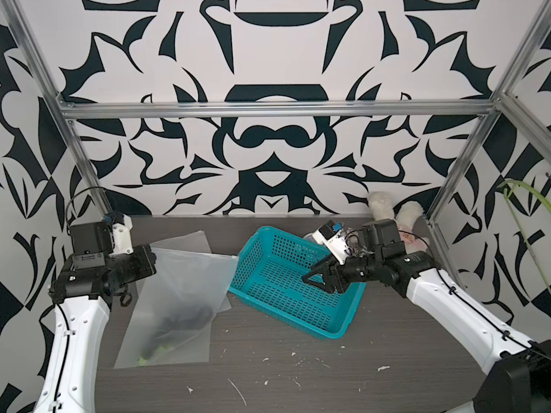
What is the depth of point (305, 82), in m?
0.90
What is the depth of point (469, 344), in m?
0.50
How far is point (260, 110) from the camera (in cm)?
93.8
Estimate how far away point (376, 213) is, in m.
1.12
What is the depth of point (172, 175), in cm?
112.9
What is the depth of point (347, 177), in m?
1.16
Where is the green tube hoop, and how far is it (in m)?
(515, 183), 0.847 m
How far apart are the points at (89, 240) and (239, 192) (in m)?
0.68
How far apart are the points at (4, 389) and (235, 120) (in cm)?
87.9
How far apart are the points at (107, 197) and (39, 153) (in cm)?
32.1
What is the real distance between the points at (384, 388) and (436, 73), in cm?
82.7
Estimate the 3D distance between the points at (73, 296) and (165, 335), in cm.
37.3
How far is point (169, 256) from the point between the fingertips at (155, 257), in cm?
3.2
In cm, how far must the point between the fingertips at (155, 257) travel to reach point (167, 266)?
4.8
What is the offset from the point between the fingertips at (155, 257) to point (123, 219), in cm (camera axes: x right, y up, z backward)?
-4.1, 7.8, 7.9
